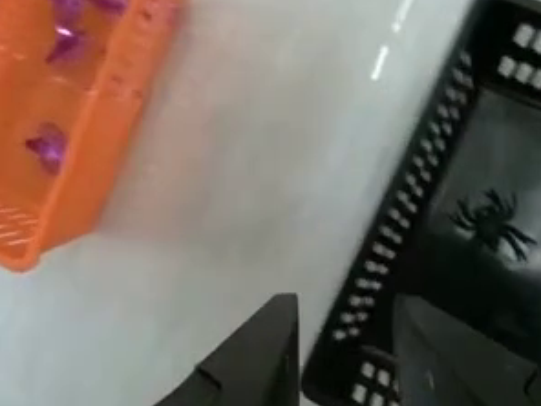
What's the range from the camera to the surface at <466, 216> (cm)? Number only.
24.3

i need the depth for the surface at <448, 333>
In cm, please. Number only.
8.6

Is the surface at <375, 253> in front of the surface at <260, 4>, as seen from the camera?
Yes.

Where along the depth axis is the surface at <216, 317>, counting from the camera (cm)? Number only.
26.6

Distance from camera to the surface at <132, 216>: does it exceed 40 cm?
No.

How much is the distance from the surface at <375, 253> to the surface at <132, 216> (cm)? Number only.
12.4

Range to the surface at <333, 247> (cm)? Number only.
25.8

